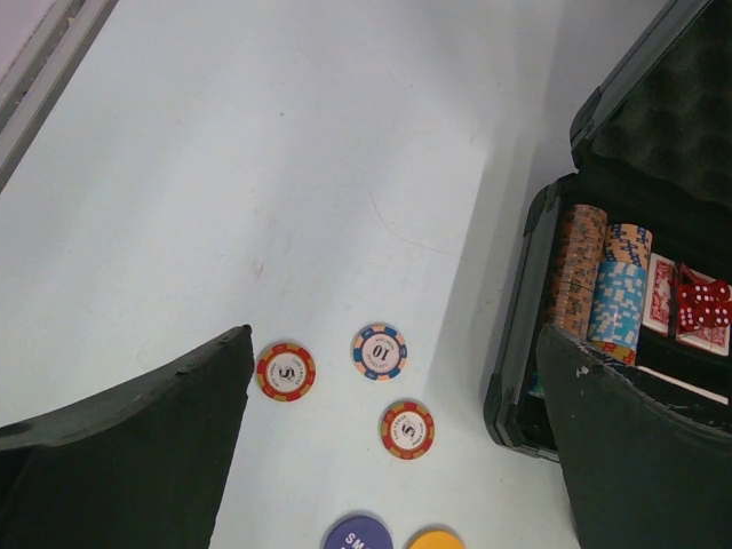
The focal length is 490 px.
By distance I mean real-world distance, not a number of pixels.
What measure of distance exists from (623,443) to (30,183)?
1.261ft

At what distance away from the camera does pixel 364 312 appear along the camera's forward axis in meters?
0.37

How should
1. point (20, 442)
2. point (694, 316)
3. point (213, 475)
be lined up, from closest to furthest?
point (20, 442)
point (213, 475)
point (694, 316)

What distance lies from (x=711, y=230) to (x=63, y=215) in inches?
19.49

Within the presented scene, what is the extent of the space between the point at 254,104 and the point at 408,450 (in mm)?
286

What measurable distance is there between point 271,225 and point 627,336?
27.9 centimetres

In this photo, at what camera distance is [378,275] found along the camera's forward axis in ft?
1.24

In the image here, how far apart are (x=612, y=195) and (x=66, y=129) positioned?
406mm

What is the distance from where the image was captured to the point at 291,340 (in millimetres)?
352

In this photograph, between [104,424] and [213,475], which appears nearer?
[104,424]

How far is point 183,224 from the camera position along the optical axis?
356 millimetres

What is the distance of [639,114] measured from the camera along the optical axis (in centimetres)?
34.1

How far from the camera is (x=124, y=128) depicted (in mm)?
364

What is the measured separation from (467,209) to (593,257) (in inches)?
4.20

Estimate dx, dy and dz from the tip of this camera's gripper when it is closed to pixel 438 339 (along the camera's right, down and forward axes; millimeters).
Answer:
(48, 30, 226)

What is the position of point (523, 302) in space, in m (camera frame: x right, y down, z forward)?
(0.117, 0.021, 0.358)

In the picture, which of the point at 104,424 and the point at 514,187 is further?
the point at 514,187

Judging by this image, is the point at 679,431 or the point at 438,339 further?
the point at 438,339

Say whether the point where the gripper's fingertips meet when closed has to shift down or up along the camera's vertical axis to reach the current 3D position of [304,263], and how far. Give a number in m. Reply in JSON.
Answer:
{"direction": "up", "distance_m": 0.027}

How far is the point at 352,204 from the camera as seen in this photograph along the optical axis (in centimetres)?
38.6

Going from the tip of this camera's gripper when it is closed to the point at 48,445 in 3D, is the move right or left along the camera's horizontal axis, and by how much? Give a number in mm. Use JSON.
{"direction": "left", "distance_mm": 50}

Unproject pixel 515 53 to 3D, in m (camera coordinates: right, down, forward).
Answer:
(0.141, -0.209, 0.454)

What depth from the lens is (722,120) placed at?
0.33 m

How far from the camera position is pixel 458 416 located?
364 mm

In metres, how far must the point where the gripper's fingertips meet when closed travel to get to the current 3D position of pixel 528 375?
0.22

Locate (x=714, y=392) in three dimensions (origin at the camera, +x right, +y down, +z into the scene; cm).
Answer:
(29.5, 10.0, 39.5)

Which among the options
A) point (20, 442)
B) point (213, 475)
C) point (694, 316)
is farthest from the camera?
point (694, 316)
